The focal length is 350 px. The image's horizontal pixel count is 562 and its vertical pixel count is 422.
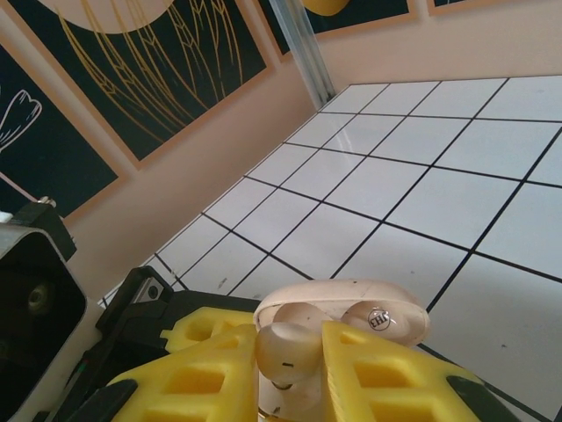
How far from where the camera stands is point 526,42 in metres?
0.437

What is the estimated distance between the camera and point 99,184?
22.11 inches

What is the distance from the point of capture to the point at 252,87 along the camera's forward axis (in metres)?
0.679

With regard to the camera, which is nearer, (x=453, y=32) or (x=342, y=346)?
(x=342, y=346)

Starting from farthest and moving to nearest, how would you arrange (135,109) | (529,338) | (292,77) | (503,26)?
1. (292,77)
2. (135,109)
3. (503,26)
4. (529,338)

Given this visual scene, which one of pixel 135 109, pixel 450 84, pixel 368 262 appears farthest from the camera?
pixel 135 109

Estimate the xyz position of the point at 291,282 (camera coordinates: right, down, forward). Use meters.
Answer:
(0.012, 0.074, 0.380)

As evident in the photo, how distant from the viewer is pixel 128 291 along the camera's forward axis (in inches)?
6.14

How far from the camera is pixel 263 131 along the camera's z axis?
71.6 cm

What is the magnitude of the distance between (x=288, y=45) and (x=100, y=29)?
1.141 ft

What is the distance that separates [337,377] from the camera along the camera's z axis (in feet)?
0.208

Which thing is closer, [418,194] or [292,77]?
[418,194]

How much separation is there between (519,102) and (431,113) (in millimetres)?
106

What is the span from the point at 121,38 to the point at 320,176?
374 mm

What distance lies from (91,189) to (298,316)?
552 millimetres

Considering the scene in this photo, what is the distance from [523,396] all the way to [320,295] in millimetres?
203

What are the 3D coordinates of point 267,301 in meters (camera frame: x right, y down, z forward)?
(-0.004, 0.027, 0.109)

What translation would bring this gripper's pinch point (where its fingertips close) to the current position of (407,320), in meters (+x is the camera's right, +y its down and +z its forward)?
(0.035, -0.003, 0.008)

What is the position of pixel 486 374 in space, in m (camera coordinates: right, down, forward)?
(0.141, 0.109, 0.235)

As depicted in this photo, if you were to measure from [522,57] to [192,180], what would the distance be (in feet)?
1.779

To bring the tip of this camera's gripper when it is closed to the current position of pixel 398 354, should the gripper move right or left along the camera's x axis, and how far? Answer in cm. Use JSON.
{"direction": "right", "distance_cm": 2.2}

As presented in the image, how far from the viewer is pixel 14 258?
91 mm

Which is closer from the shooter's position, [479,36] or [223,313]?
[223,313]

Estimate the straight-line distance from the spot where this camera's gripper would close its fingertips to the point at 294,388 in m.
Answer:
0.016

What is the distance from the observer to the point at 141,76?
0.561 meters

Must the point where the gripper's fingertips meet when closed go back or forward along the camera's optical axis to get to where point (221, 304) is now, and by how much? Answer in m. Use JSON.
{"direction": "forward", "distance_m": 0.043}

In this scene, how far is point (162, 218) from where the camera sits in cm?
63.4
